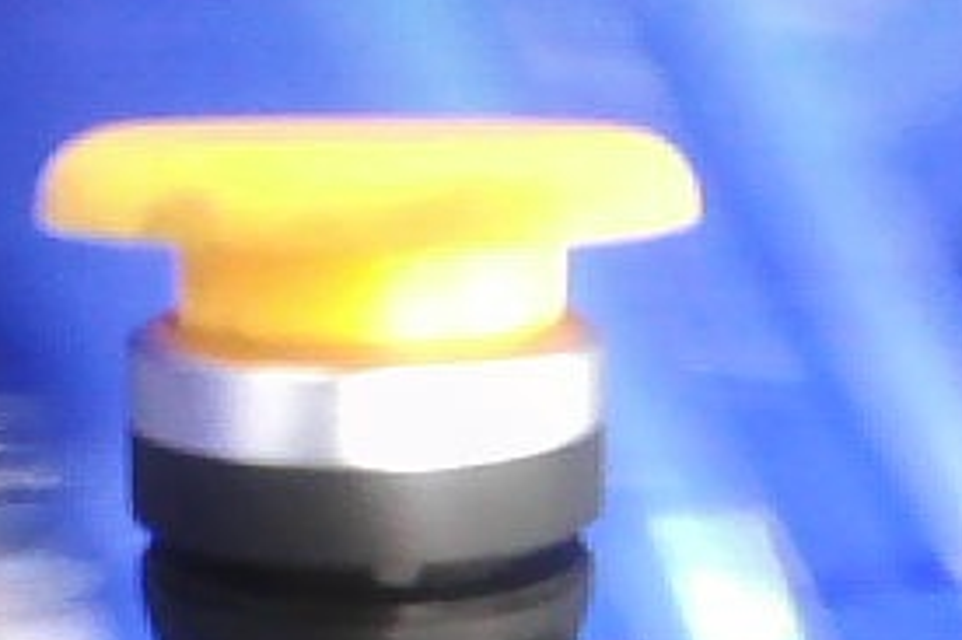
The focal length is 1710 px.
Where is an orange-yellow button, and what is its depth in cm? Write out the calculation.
Location: (365, 239)
Opposite edges: (369, 120), (369, 361)
Span in the image = 361 - 120 = 241 px
True span ≈ 1.4 cm
Depth = focal length · true span / span in the image = 1710 · 1.4 / 241 = 9.9 cm
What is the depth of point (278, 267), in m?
0.097
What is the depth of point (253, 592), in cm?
10.1
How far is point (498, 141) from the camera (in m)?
0.097
